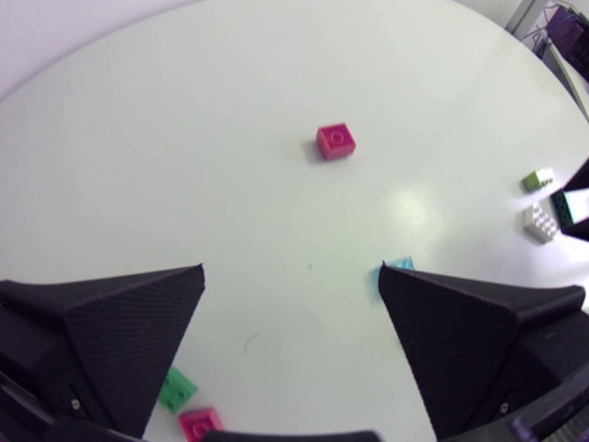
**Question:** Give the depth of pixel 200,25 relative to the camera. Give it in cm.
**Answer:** It's roughly 35.7 centimetres from the lens.

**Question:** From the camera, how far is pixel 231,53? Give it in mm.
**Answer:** About 336 millimetres from the camera.

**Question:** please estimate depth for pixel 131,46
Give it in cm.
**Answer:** About 33.5 centimetres from the camera.

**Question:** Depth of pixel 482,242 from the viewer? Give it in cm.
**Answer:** About 27.7 centimetres from the camera.

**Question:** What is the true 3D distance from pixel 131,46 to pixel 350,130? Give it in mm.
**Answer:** Looks like 381 millimetres.

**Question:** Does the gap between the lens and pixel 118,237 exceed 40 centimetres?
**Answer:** no

